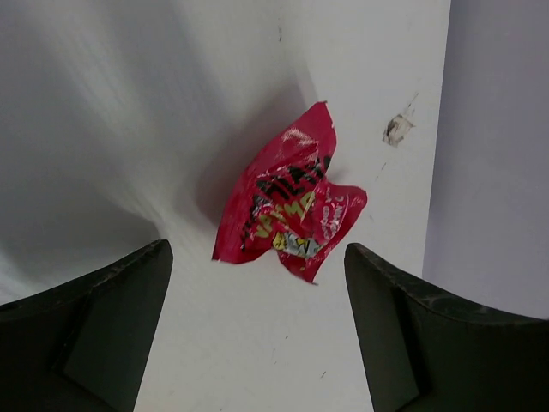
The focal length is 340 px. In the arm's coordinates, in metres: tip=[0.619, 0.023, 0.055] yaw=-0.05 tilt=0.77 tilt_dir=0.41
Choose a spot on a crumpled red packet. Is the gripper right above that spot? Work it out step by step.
Crumpled red packet: at (287, 202)
Spot straight below the gripper: (238, 233)
Gap right in the picture ~ 0.028 m
Gap up in the picture ~ 0.008 m
Picture right, in the arm's axes = (cos(yaw), sin(yaw)) = (cos(-0.05), sin(-0.05)) = (0.999, -0.050)
Picture up, in the arm's axes = (-sin(yaw), cos(yaw)) = (0.050, 0.999)
Move = gap right * picture right + gap up * picture up = 0.028 * (0.999, -0.050) + 0.008 * (0.050, 0.999) = (0.028, 0.007) m
Target = tip + move = (0.619, 0.023) + (0.028, 0.007) = (0.647, 0.030) m
Length of the move = sqrt(0.028**2 + 0.007**2) = 0.029 m
Lined up (within 0.02 m)? 0.029 >= 0.02, so no
